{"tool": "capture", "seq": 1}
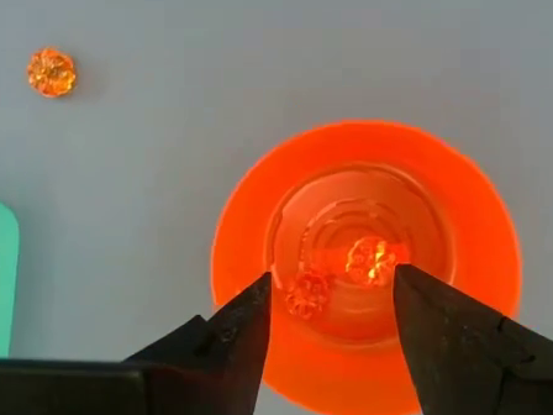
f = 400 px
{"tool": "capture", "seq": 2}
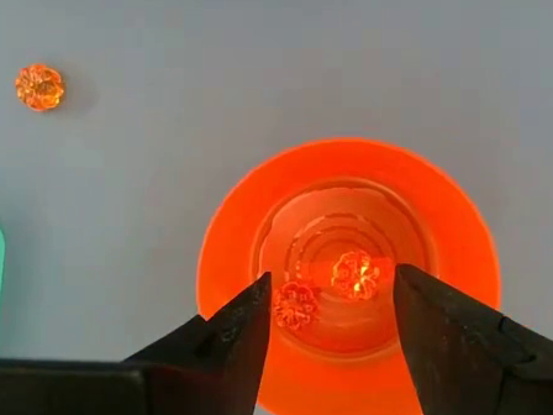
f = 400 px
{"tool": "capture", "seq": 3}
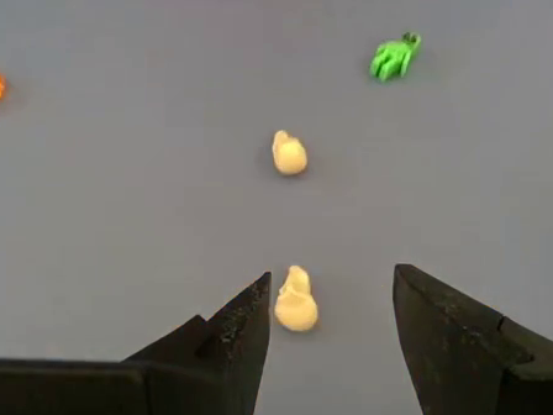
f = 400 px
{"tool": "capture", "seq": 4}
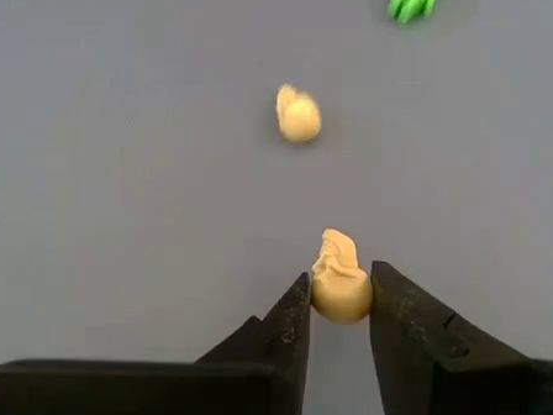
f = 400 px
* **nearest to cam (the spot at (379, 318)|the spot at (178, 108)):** The spot at (379, 318).
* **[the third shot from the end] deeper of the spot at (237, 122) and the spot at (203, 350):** The spot at (237, 122).
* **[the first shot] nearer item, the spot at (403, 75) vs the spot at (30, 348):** The spot at (403, 75).
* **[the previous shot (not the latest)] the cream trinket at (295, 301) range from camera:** 5.6 in.
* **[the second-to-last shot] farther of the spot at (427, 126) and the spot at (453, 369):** The spot at (427, 126).
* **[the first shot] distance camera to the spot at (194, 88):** 8.1 in.
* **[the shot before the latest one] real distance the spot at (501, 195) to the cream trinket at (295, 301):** 4.4 in.
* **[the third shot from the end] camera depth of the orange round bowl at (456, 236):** 6.4 in.
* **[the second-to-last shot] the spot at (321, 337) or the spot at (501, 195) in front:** The spot at (321, 337).
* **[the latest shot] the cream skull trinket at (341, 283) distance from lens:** 3.8 in.
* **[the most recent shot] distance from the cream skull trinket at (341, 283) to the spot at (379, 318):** 0.6 in.
